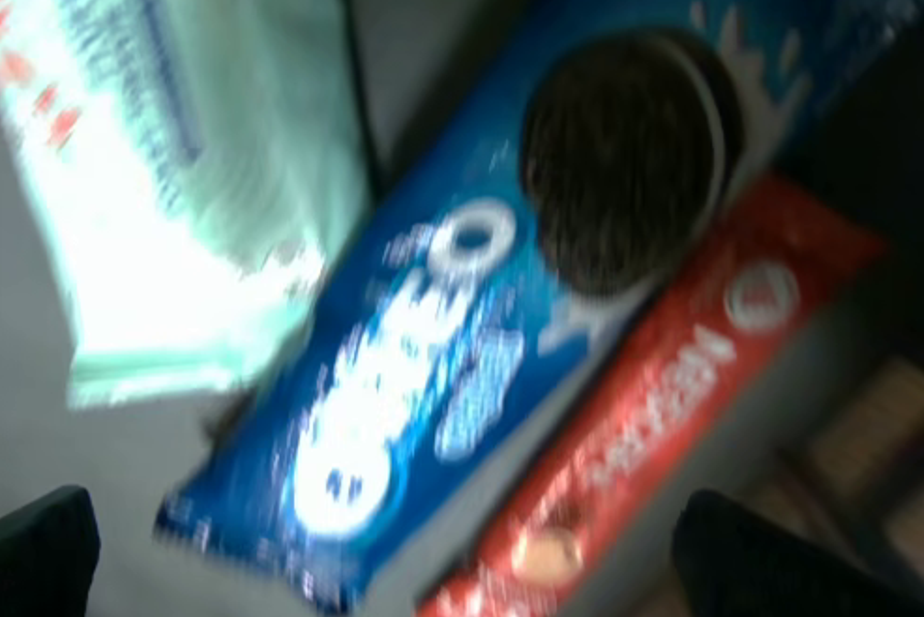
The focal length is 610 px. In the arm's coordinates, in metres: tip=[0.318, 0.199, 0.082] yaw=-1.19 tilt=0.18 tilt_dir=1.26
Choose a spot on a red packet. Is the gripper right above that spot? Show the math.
Red packet: pixel (782, 252)
Spot straight below the gripper: (400, 413)
Gap right in the image ~ 0.074 m
Gap up in the image ~ 0.035 m
Image right, in the arm's axes = (cos(yaw), sin(yaw)) = (cos(-1.19), sin(-1.19)) = (0.372, -0.928)
Image up, in the arm's axes = (-sin(yaw), cos(yaw)) = (0.928, 0.372)
Move = gap right * image right + gap up * image up = 0.074 * (0.372, -0.928) + 0.035 * (0.928, 0.372) = (0.060, -0.056) m
New position = tip + move = (0.318, 0.199) + (0.060, -0.056) = (0.378, 0.143) m
Length of the move = sqrt(0.060**2 + (-0.056)**2) = 0.082 m
Lined up (within 0.02 m)? 0.082 >= 0.02, so no
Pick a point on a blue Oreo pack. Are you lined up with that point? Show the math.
Blue Oreo pack: pixel (454, 334)
Spot straight below the gripper: (400, 413)
Gap right in the image ~ 0.011 m
Gap up in the image ~ 0.018 m
Image right, in the arm's axes = (cos(yaw), sin(yaw)) = (cos(-1.19), sin(-1.19)) = (0.372, -0.928)
Image up, in the arm's axes = (-sin(yaw), cos(yaw)) = (0.928, 0.372)
Move = gap right * image right + gap up * image up = 0.011 * (0.372, -0.928) + 0.018 * (0.928, 0.372) = (0.021, -0.004) m
New position = tip + move = (0.318, 0.199) + (0.021, -0.004) = (0.339, 0.195) m
Length of the move = sqrt(0.021**2 + (-0.004)**2) = 0.021 m
Lined up (within 0.02 m)? 0.021 >= 0.02, so no
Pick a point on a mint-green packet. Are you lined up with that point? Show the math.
Mint-green packet: pixel (165, 74)
Spot straight below the gripper: (400, 413)
Gap right in the image ~ -0.045 m
Gap up in the image ~ 0.067 m
Image right, in the arm's axes = (cos(yaw), sin(yaw)) = (cos(-1.19), sin(-1.19)) = (0.372, -0.928)
Image up, in the arm's axes = (-sin(yaw), cos(yaw)) = (0.928, 0.372)
Move = gap right * image right + gap up * image up = -0.045 * (0.372, -0.928) + 0.067 * (0.928, 0.372) = (0.045, 0.067) m
New position = tip + move = (0.318, 0.199) + (0.045, 0.067) = (0.363, 0.266) m
Length of the move = sqrt(0.045**2 + 0.067**2) = 0.081 m
Lined up (within 0.02 m)? 0.081 >= 0.02, so no
